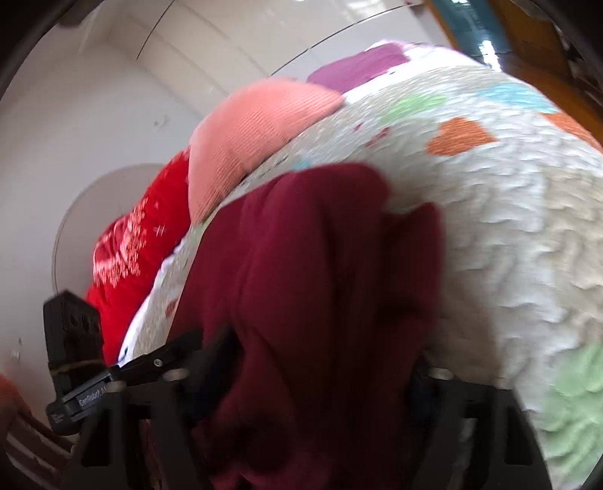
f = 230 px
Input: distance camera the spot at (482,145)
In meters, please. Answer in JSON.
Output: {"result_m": 0.12}
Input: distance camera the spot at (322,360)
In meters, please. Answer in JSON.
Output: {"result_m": 0.08}
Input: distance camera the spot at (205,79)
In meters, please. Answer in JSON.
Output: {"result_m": 1.47}
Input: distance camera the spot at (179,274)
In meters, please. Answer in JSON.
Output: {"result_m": 0.43}
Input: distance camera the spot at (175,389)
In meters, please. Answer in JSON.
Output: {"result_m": 0.06}
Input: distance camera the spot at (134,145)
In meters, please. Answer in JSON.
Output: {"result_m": 1.31}
